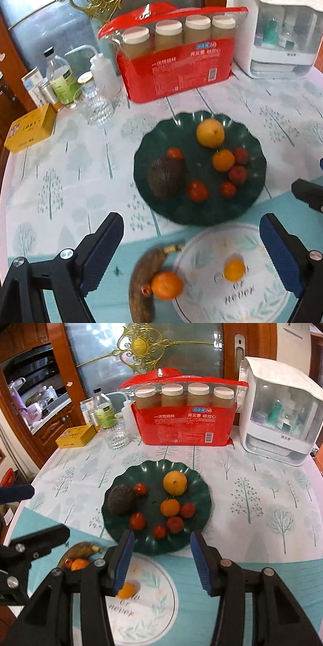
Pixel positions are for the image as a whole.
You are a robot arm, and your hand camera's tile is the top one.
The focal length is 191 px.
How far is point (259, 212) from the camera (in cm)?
31.3
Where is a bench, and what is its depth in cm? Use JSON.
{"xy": [67, 171], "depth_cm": 36.8}
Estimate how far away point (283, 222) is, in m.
0.30
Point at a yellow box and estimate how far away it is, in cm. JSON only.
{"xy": [31, 128], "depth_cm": 38.6}
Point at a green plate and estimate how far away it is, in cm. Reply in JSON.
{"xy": [248, 199], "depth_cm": 30.5}
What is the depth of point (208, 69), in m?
0.43
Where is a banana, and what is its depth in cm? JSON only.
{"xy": [142, 292], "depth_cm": 22.5}
